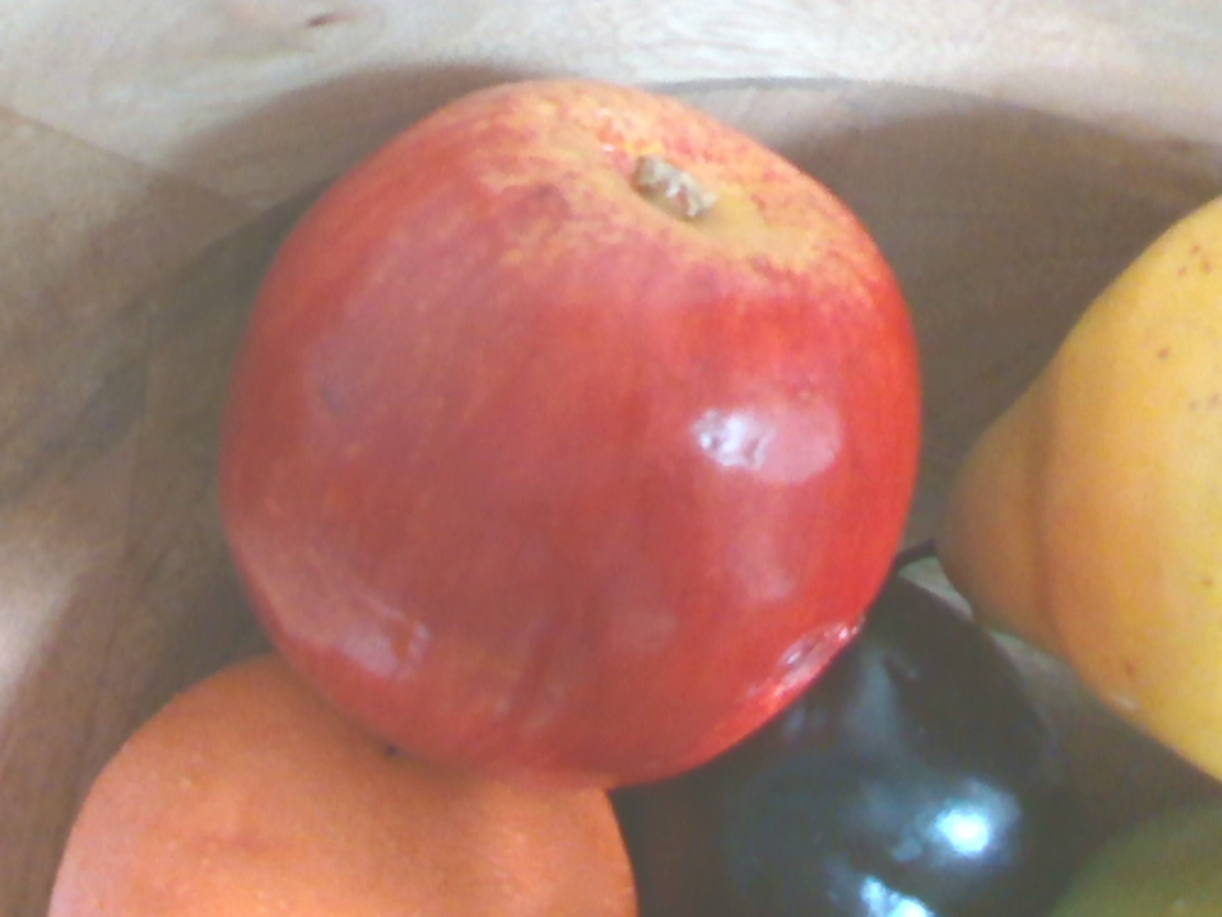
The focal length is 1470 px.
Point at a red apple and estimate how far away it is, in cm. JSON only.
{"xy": [567, 471], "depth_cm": 13.6}
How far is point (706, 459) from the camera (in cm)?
13.7
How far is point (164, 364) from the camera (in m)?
0.176
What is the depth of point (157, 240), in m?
0.169
